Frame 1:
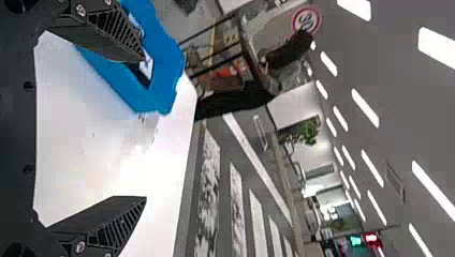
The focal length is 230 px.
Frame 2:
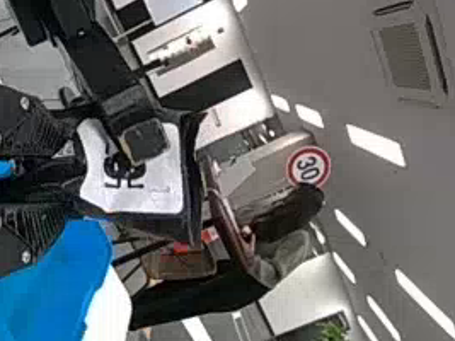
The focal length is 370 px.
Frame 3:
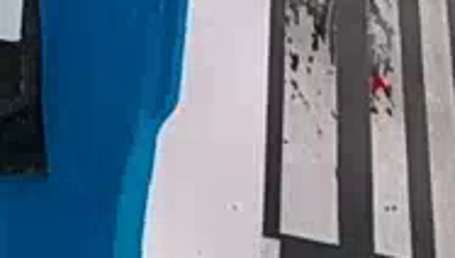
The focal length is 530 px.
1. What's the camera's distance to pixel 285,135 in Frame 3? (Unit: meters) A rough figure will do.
1.9 m.
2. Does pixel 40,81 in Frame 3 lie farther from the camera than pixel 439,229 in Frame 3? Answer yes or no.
No.
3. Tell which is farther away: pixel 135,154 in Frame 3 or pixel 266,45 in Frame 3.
Pixel 266,45 in Frame 3.
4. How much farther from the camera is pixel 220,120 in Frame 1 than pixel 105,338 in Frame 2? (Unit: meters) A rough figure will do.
3.1 m.
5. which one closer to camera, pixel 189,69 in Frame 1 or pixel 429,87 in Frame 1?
Pixel 189,69 in Frame 1.
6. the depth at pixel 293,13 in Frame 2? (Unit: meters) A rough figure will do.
4.6 m.
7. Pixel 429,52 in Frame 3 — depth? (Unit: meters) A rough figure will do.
3.3 m.
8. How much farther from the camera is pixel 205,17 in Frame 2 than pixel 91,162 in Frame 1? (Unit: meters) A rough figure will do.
6.0 m.
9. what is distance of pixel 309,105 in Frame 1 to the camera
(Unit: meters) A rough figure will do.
7.5 m.
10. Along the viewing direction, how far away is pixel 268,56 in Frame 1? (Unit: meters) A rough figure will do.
2.1 m.
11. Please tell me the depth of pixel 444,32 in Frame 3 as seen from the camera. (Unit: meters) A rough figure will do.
3.6 m.
